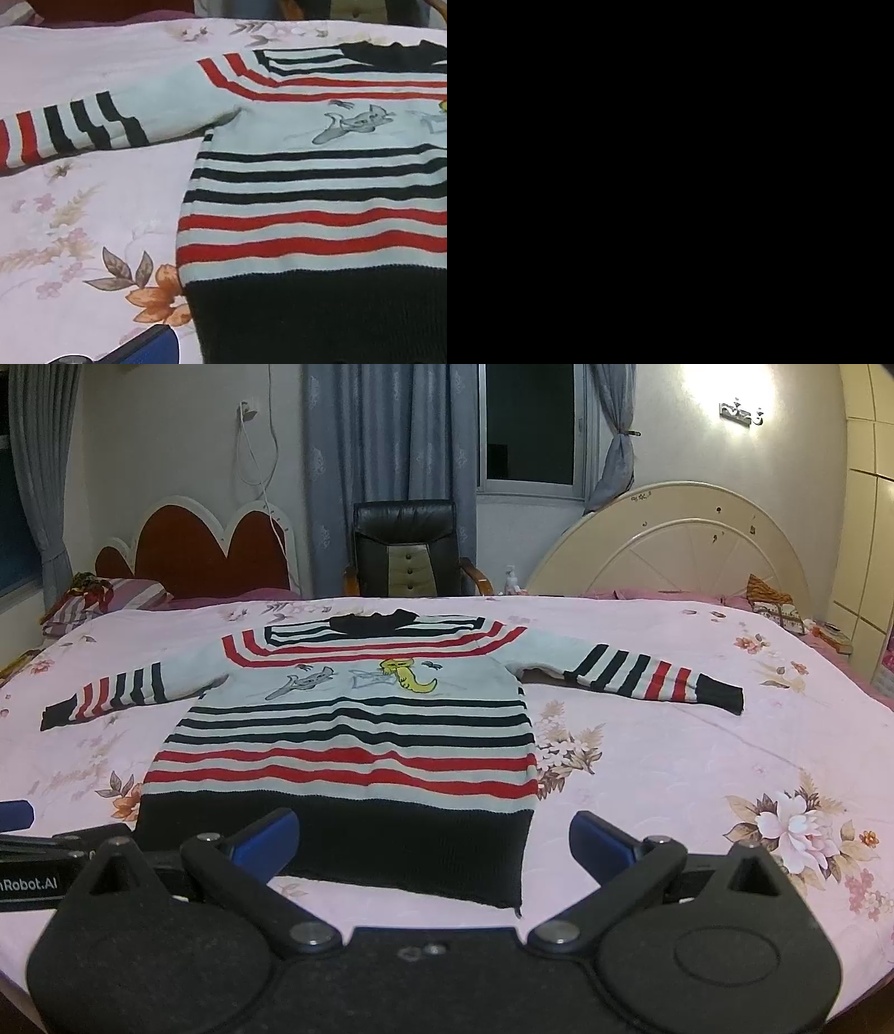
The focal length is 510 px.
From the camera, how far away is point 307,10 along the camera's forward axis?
1613mm

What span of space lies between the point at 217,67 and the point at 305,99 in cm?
14.4

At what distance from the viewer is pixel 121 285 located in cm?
35.8

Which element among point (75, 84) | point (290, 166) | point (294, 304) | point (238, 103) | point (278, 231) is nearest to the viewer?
point (294, 304)

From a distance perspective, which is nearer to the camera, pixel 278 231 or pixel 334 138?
pixel 278 231

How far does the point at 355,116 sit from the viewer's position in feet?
1.740

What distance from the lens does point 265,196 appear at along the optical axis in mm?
421

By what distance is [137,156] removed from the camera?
0.502 meters

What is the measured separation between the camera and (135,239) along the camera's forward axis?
0.398 meters

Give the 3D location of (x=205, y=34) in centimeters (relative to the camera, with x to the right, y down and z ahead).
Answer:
(-3.7, -23.8, 80.1)

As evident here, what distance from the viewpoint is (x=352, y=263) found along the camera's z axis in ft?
1.121

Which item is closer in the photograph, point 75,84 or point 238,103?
point 238,103

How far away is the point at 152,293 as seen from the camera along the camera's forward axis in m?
0.348

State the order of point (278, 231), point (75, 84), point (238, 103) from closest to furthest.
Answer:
point (278, 231) → point (238, 103) → point (75, 84)

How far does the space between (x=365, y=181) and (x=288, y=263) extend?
4.73 inches

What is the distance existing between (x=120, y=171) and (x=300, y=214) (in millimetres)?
188

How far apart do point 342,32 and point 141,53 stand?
31.6 cm

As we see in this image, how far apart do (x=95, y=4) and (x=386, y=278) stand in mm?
1968

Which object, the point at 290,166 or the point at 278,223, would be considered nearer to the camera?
the point at 278,223

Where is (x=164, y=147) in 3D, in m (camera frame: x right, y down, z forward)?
(-0.061, -0.035, 0.512)

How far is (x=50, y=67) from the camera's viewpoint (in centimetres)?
74.0

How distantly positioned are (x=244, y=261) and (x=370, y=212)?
109 mm

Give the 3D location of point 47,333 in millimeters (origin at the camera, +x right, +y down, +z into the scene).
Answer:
(-126, 99, 323)
